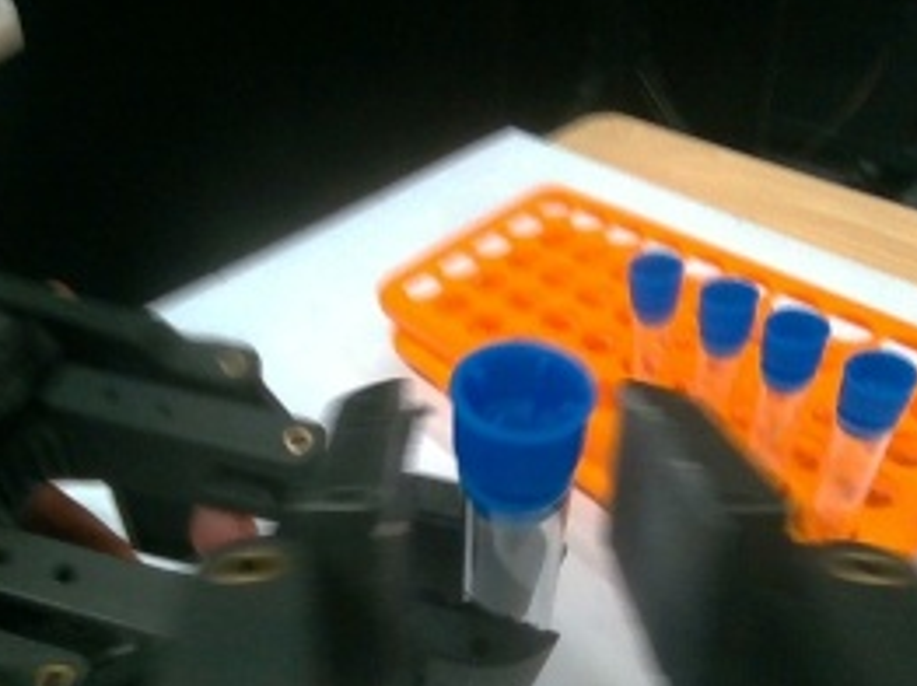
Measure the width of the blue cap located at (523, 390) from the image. ~1.1 cm
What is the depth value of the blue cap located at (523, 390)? ~7.3 cm
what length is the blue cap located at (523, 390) ~1.6 cm
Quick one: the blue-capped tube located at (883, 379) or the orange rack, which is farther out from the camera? the orange rack
